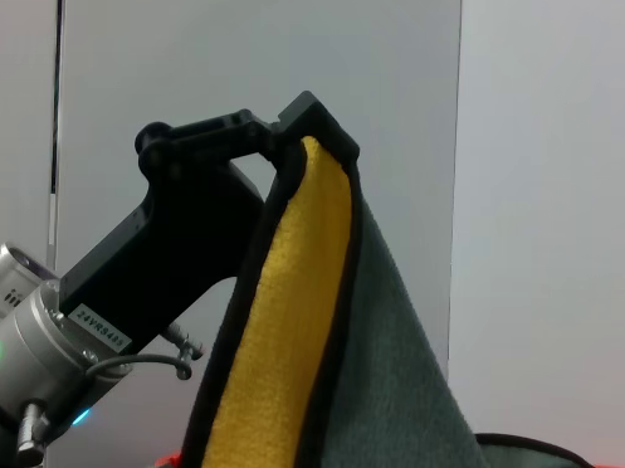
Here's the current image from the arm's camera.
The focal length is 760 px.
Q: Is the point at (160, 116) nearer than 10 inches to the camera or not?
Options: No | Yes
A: No
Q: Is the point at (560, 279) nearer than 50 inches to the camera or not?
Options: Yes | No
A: Yes
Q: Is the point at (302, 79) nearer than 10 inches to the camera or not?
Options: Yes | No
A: No
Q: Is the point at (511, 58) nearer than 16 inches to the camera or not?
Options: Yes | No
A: No
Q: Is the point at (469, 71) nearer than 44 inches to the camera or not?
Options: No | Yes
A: Yes
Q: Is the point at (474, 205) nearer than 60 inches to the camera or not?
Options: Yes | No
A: Yes
